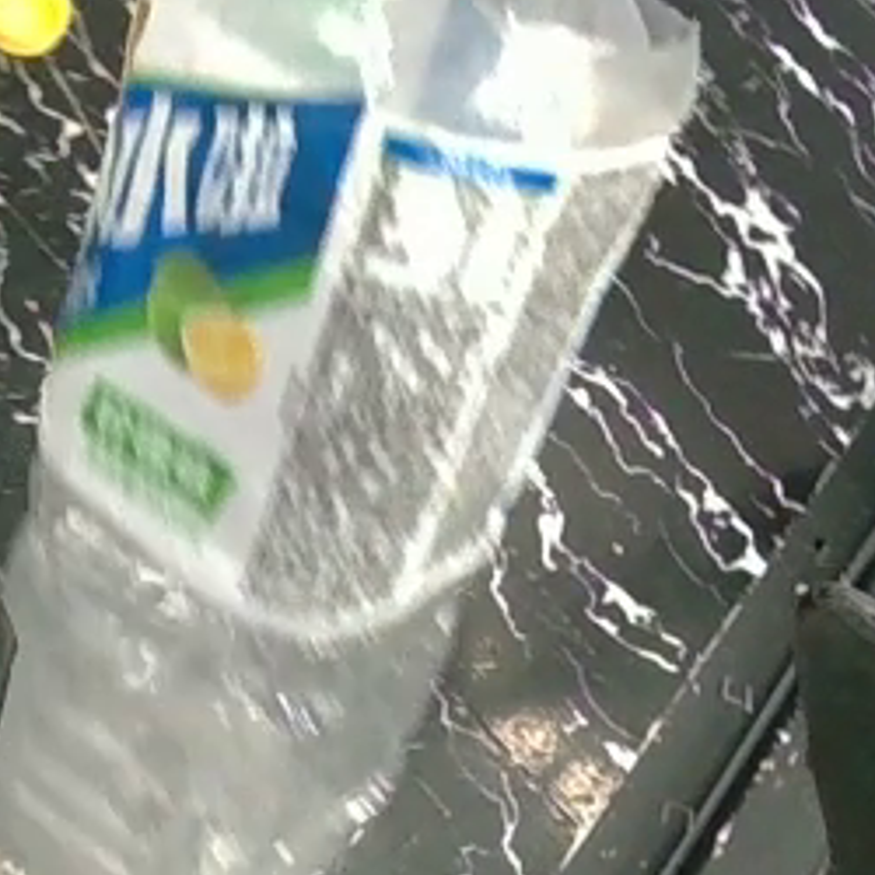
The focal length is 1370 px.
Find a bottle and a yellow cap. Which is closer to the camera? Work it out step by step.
Bottle: pixel (407, 96), depth ≈ 14.5 cm
Yellow cap: pixel (26, 8), depth ≈ 45.9 cm
Depths: 14.5 < 45.9
Answer: bottle
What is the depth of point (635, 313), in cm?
55.8
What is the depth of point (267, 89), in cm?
14.8
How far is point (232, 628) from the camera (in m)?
0.184
